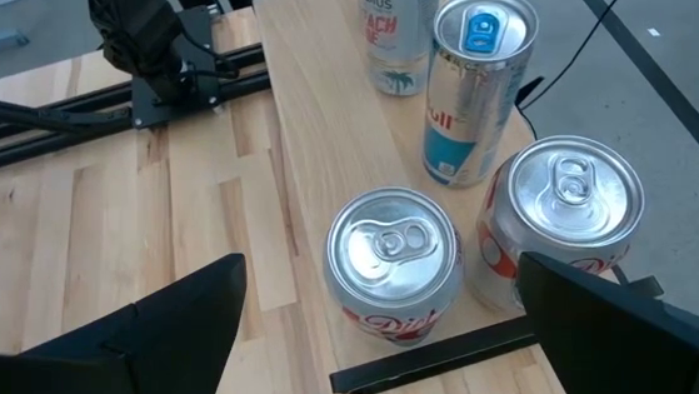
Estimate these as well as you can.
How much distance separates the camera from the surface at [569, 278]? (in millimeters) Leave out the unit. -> 86
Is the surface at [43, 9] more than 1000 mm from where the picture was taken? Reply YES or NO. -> YES
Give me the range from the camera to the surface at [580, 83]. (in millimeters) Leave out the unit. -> 1460
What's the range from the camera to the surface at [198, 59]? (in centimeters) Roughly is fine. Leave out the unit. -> 57
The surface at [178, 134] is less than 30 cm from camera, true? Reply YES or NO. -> NO
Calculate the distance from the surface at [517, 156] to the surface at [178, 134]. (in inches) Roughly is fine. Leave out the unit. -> 20
